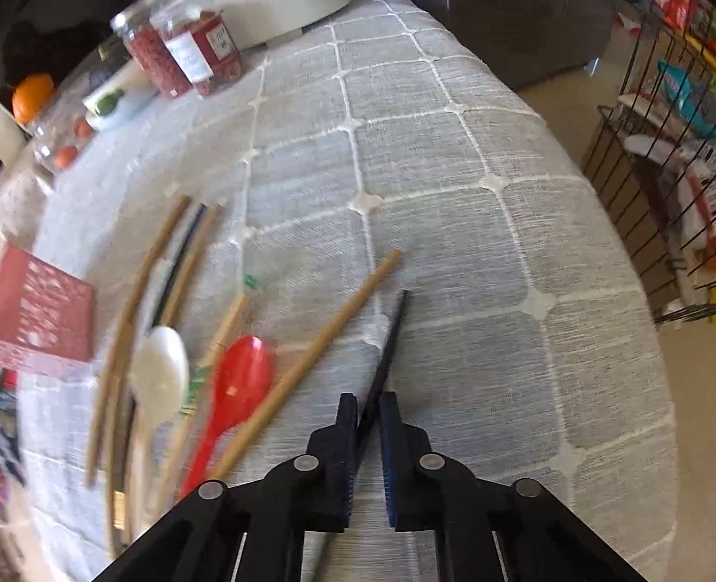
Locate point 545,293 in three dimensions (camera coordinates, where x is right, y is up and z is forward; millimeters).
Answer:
(85, 1, 123)

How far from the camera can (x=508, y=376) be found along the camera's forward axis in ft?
0.379

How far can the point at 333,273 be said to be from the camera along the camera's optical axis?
0.150 m

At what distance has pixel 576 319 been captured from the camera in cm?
11.6

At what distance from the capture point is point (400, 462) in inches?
2.97

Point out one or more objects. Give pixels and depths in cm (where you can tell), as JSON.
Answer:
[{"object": "pink basket", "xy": [34, 316]}, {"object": "wooden chopstick", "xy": [327, 342], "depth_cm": 13.7}, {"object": "white spoon", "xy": [163, 367], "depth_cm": 14.4}, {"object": "wire rack", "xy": [682, 179]}, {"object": "grey checked tablecloth", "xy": [469, 220], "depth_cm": 14.5}, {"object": "black chopstick", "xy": [392, 338], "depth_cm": 13.2}]

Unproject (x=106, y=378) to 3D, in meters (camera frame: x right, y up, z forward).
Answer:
(-0.173, -0.053, 0.155)

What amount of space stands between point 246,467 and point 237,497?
7.2cm

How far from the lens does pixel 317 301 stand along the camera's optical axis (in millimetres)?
146

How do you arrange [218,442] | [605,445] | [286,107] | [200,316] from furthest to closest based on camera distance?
[286,107], [200,316], [218,442], [605,445]

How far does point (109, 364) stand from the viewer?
0.158 meters

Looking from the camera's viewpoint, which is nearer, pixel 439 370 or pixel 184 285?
pixel 439 370

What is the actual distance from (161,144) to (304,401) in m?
0.277

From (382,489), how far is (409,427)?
42 millimetres

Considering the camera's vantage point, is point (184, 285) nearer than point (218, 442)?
No

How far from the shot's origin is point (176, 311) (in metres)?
0.163

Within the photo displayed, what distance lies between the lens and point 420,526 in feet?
0.194
